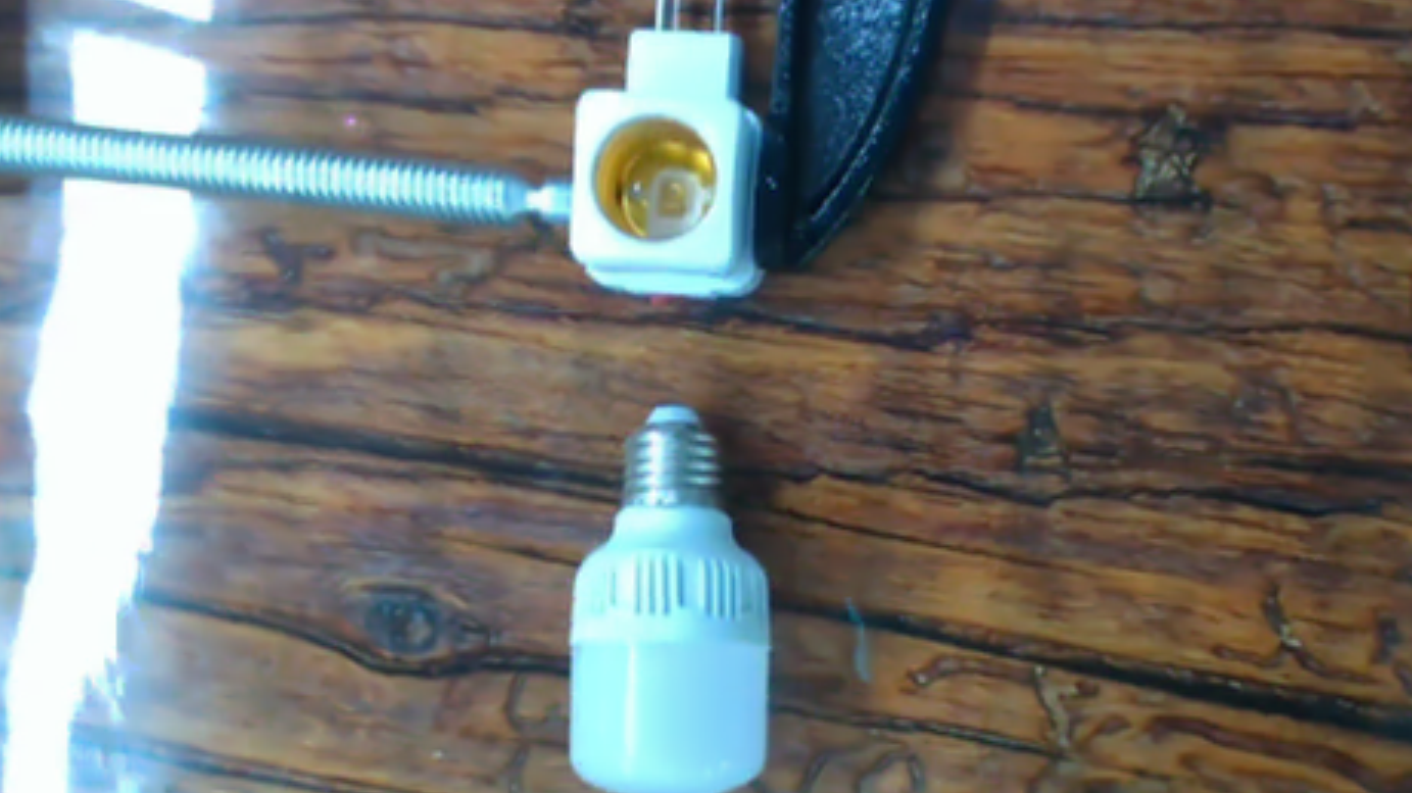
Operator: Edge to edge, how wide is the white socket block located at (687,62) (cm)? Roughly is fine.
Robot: 4 cm
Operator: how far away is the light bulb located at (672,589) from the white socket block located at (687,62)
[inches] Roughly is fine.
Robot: 5 in
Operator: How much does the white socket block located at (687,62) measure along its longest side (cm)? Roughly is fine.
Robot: 7 cm
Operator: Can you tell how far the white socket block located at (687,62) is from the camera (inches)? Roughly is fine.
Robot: 13 in
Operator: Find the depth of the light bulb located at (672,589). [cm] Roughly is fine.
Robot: 33 cm
